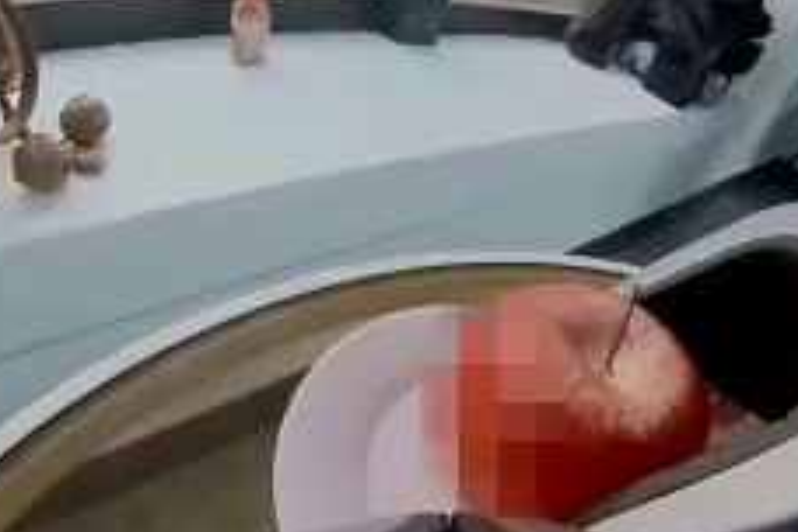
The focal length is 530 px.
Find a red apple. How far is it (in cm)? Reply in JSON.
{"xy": [540, 425], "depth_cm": 12.7}
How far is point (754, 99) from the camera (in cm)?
124.7
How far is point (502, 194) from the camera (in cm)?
66.4
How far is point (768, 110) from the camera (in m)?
1.452
